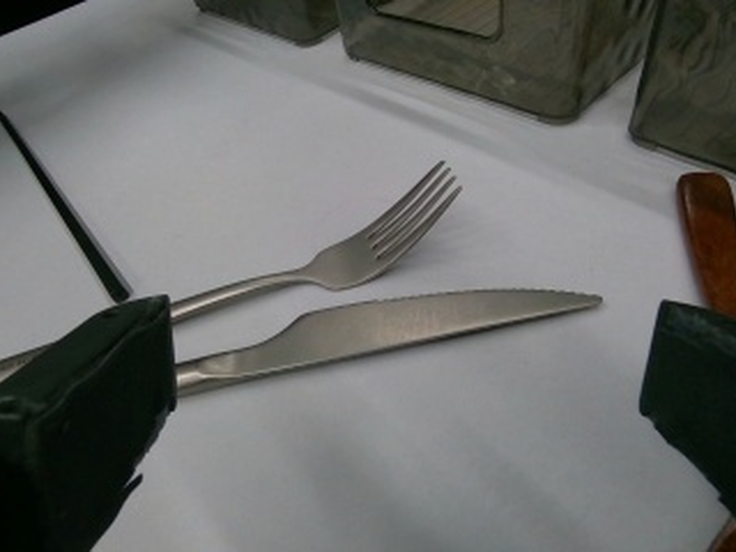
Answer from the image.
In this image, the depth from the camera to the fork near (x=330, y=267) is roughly 188 mm.
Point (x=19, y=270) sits 226 mm from the camera.
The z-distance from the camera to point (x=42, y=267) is 225 mm.
